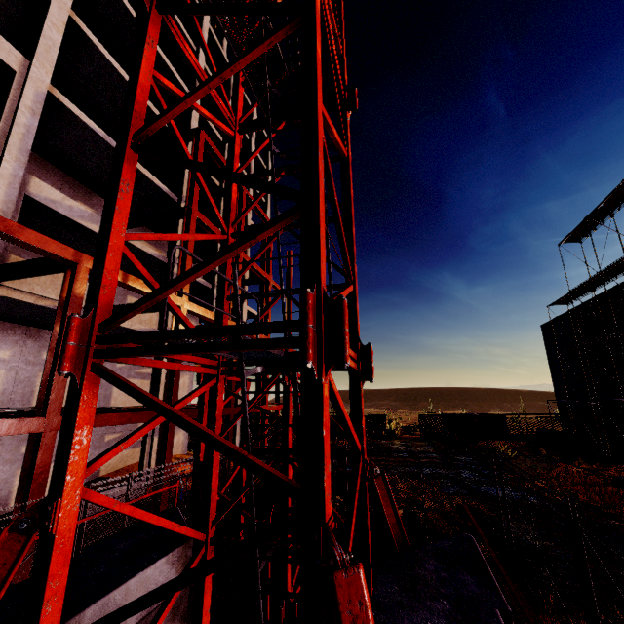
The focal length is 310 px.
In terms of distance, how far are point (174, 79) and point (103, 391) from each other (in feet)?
62.9

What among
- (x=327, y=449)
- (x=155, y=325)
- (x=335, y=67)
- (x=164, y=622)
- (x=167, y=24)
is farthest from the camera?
(x=155, y=325)

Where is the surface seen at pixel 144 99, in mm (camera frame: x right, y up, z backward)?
(-2156, 2735, -4023)

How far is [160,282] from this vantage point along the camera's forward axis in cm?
1978

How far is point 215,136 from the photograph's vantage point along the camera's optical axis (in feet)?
77.5

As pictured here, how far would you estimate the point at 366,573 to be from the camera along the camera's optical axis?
390 centimetres

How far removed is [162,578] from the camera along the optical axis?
13.1 feet

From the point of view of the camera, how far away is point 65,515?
2701 mm

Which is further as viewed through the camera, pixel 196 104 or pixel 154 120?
pixel 196 104

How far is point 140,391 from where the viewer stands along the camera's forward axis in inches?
111

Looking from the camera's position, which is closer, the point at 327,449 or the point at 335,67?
the point at 327,449

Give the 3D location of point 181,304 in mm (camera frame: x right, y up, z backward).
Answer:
(-4843, 272, -11609)

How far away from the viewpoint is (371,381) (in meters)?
4.54

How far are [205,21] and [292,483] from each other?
31.0m

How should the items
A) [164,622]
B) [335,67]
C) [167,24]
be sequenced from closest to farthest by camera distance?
[164,622] < [167,24] < [335,67]

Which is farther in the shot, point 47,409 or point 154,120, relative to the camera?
point 47,409

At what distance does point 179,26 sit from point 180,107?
2397cm

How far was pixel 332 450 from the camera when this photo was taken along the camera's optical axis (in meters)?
4.42

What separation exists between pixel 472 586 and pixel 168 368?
432cm

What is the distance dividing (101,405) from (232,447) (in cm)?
1839

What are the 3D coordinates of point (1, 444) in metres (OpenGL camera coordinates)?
(-12.49, -5.31, -12.55)

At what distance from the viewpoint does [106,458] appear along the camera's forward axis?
316cm

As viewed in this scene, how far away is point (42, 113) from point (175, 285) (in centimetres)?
1566
